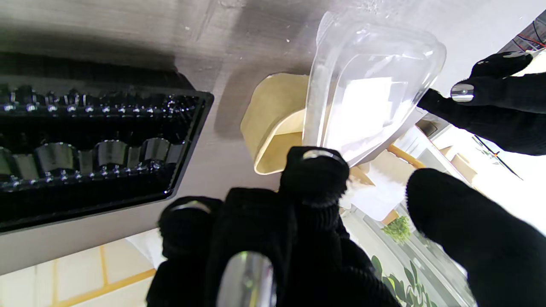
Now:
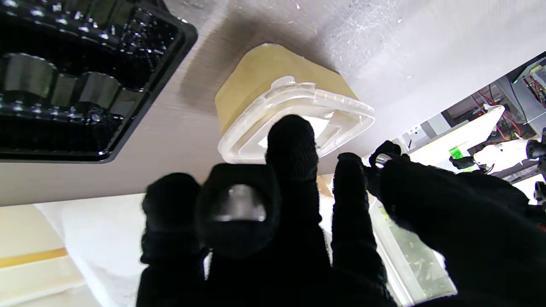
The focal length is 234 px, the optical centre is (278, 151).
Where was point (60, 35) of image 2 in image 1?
[122, 119]
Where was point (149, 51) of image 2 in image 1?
[182, 110]
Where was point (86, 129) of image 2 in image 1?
[152, 176]
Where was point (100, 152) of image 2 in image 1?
[165, 191]
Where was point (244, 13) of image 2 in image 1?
[246, 60]
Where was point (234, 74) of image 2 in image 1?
[251, 106]
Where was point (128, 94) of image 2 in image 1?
[175, 147]
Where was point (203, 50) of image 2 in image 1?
[223, 96]
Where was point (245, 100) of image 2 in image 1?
[263, 127]
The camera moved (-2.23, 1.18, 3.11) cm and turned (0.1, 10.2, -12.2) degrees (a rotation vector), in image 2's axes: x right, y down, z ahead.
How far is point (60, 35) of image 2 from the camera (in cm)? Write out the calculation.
Match in image 1: (122, 119)
Lens distortion: small
Without the rotation = (122, 119) rotated by (-0.1, -10.2, 12.2) degrees = (66, 73)
Disparity in y = 73 - 35 = 38 px
Pixels from centre = 73 - 151 = -78 px
Depth = (focal length · move down - pixels from centre · move ahead) / disparity = (234 · 1.18 - (-78) · 3.11) / 38 = (276.12 - (-242.58)) / 38 = 518.7 / 38 = 13.7 cm
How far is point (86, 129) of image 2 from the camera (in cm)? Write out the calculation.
Match in image 1: (152, 176)
Lens distortion: small
Without the rotation = (152, 176) rotated by (-0.1, -10.2, 12.2) degrees = (89, 144)
Disparity in y = 144 - 129 = 15 px
Pixels from centre = 144 - 151 = -7 px
Depth = (focal length · move down - pixels from centre · move ahead) / disparity = (234 · 1.18 - (-7) · 3.11) / 15 = (276.12 - (-21.77)) / 15 = 297.89 / 15 = 19.9 cm
